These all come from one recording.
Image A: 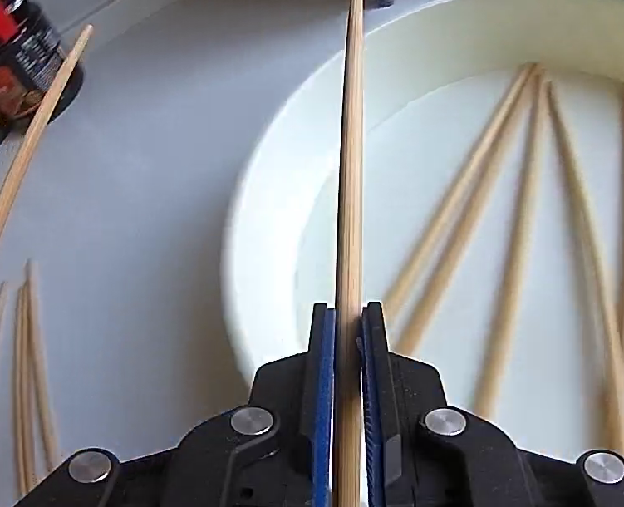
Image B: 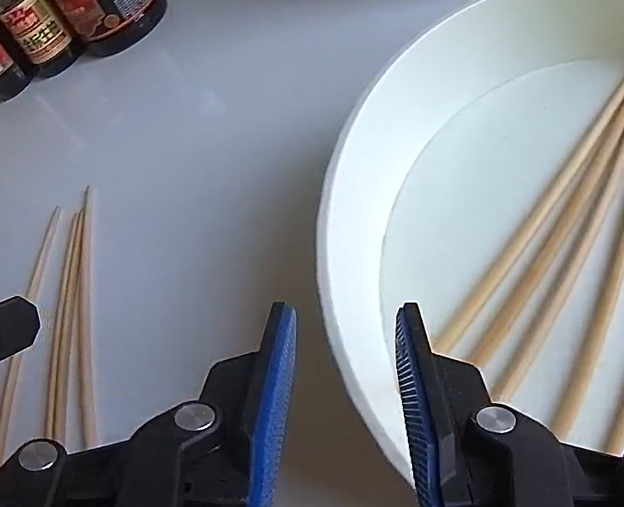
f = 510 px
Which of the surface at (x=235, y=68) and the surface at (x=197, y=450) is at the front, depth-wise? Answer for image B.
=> the surface at (x=197, y=450)
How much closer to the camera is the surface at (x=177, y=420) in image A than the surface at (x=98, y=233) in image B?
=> 7.3 cm
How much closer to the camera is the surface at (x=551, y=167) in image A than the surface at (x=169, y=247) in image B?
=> 7.0 cm
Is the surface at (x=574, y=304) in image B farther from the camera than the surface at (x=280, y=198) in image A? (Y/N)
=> N
